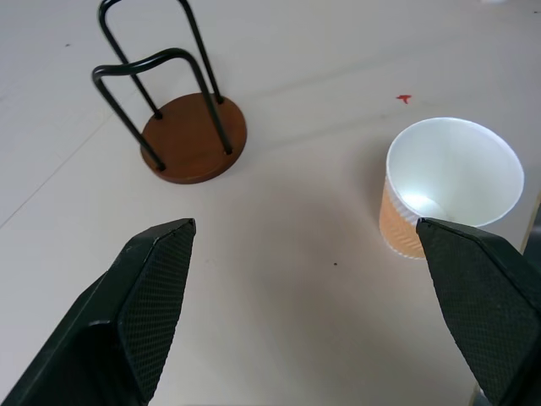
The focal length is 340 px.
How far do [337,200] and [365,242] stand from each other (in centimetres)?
4.3

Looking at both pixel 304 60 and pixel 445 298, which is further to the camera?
pixel 304 60

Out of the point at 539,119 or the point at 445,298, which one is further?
the point at 539,119

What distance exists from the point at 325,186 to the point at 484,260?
0.737 feet

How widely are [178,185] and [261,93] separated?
130mm

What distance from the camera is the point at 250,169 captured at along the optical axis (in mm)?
315

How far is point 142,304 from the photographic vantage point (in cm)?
6.5

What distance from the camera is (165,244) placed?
79 mm

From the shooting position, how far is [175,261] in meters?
0.085

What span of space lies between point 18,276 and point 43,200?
79 millimetres

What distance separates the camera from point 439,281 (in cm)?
9.0

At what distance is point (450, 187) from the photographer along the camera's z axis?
0.240 meters

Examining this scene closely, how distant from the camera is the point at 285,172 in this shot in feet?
1.007

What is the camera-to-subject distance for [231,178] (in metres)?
0.315

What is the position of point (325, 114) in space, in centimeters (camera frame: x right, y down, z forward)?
(5.4, -8.8, 32.7)

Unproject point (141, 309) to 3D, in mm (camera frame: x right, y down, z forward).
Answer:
(-25, 20, 65)

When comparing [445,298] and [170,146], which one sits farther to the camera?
[170,146]

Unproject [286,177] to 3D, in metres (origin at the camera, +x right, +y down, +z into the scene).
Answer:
(0.014, -0.025, 0.305)

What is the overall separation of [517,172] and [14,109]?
0.515 m

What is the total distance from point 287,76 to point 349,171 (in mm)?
133

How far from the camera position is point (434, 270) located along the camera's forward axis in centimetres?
9.3
